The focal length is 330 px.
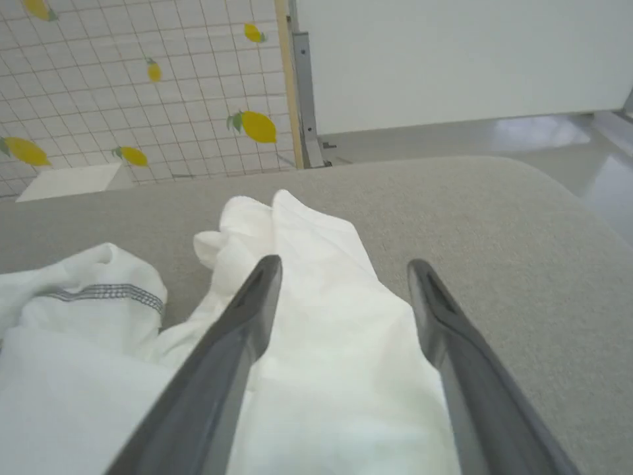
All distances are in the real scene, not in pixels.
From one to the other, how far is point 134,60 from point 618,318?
0.903 m

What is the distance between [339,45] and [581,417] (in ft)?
3.119

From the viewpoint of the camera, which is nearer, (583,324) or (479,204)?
(583,324)

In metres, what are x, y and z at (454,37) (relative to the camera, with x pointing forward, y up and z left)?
(0.885, 0.563, -0.391)

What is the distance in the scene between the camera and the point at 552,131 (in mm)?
1141

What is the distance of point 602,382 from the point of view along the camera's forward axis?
191mm

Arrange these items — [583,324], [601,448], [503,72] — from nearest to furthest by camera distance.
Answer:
[601,448], [583,324], [503,72]

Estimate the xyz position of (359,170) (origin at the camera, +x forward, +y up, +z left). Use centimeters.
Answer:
(39.0, 8.1, -5.3)

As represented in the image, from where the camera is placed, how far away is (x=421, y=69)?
940 mm

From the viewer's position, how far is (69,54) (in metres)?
0.693

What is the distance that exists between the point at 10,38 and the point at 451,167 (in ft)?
2.963

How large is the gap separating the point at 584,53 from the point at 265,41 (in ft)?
3.188

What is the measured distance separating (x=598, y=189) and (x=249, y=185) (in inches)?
41.50

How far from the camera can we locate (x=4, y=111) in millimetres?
757

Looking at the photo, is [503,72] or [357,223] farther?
[503,72]

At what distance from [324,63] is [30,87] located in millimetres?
707

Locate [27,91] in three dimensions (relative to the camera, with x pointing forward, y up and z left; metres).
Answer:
(0.734, 0.330, 0.652)

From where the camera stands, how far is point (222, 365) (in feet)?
0.238

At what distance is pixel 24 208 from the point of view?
37.7 cm

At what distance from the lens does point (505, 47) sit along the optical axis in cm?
91.1

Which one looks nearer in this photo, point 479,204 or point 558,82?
point 479,204

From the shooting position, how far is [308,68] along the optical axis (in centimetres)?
90.3

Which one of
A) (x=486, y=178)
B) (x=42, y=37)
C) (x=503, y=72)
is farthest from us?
(x=503, y=72)
